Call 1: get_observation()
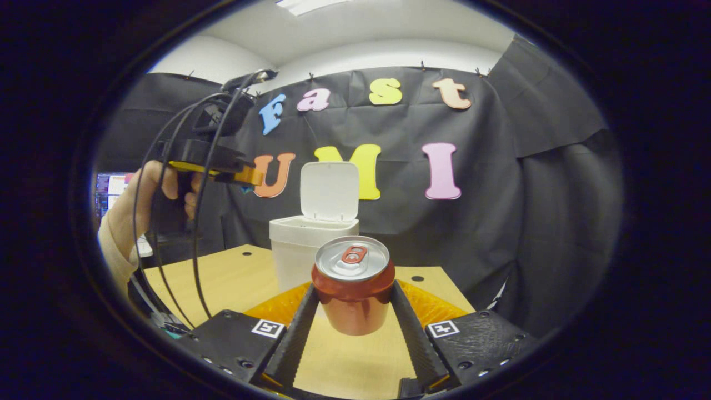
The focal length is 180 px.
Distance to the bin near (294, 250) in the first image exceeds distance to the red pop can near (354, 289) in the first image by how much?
~259mm
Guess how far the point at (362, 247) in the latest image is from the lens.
~137mm
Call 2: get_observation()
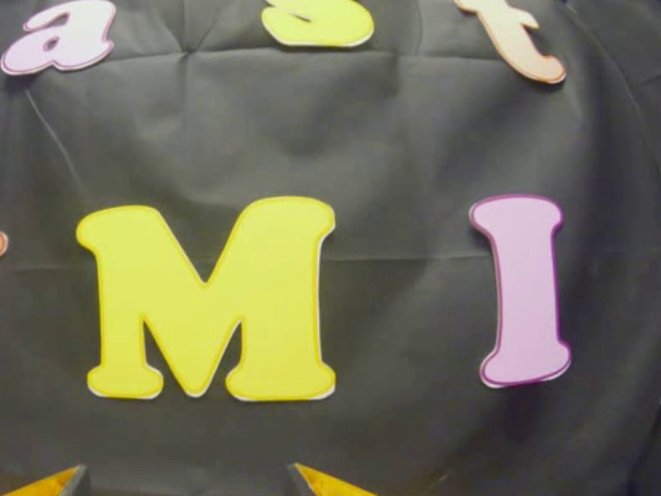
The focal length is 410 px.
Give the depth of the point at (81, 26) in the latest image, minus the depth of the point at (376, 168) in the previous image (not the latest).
-303mm
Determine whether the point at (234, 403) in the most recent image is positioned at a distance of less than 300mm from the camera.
No
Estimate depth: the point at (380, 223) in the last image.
~546mm
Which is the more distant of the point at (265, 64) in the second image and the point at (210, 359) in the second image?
The point at (265, 64) in the second image
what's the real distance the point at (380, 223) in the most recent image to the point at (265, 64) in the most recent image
~326mm
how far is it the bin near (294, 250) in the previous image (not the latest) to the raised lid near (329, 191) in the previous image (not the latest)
~248mm
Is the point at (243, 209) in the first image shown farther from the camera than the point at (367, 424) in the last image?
Yes
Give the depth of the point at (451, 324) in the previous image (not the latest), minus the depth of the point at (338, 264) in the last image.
-470mm
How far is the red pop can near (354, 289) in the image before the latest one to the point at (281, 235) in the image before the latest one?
~312mm
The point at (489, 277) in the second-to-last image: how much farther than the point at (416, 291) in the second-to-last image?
~530mm
